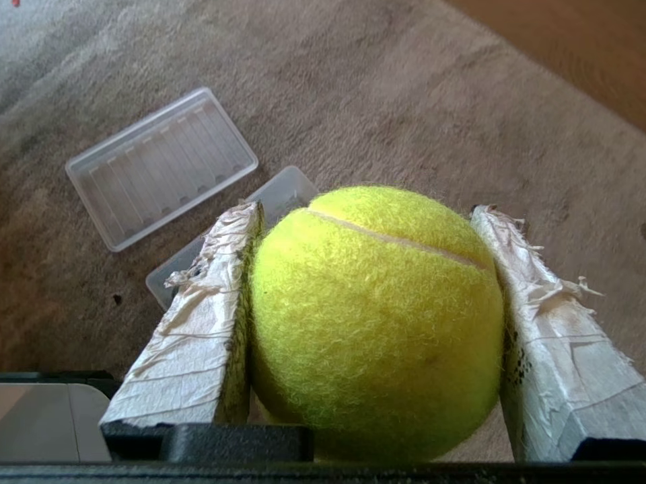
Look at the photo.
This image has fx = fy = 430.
Taking depth into account, point (157, 301) and the box at (282, 195) are 24.8 cm apart.
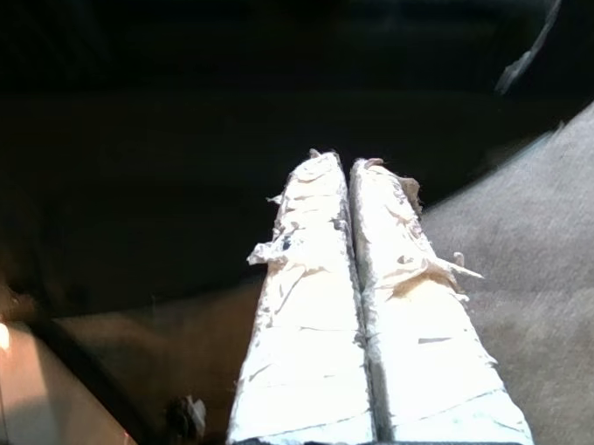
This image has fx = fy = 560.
Taking depth into account, point (404, 126) and point (182, 217) are 10.6 cm apart.
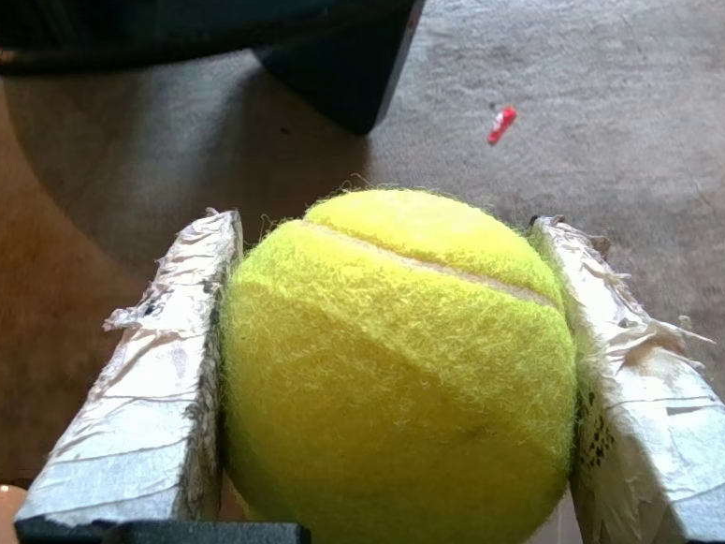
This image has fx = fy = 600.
Taking depth into account, the small red scrap at (500, 124) and point (570, 44) are 19.1 cm apart.
